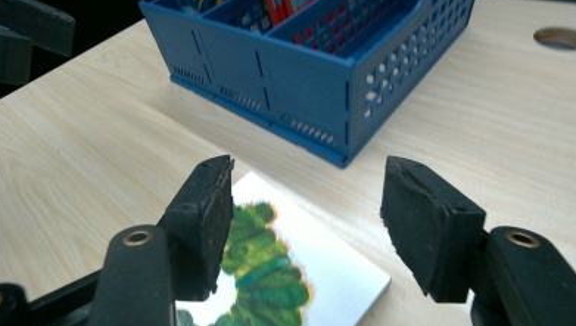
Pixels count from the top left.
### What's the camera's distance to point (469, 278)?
About 7.0 cm from the camera.

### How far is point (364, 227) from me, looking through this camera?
23.0 cm.

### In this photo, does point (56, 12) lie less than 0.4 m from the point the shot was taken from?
Yes.

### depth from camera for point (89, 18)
It's roughly 74.1 cm from the lens.

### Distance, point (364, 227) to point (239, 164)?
Looks like 12.0 cm.

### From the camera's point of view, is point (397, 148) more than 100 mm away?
Yes.

